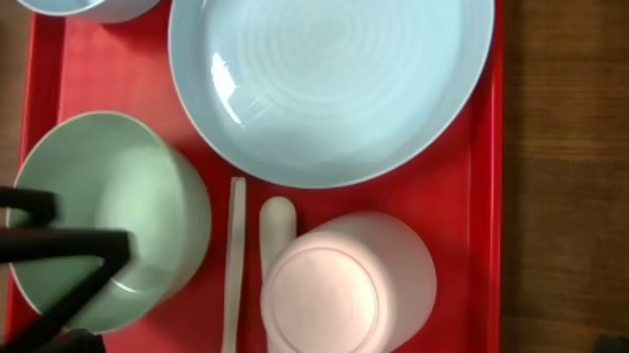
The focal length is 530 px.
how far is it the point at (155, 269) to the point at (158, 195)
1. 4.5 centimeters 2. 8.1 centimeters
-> 1
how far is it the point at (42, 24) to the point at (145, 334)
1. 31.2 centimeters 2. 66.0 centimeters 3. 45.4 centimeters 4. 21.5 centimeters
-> 4
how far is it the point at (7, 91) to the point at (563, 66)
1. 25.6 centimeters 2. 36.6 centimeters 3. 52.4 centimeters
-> 2
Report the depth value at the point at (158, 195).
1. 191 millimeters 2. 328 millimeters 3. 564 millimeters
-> 2
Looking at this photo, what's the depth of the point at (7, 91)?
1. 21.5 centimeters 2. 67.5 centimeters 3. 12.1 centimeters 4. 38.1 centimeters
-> 4
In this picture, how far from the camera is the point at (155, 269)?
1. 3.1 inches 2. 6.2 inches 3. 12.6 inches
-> 3
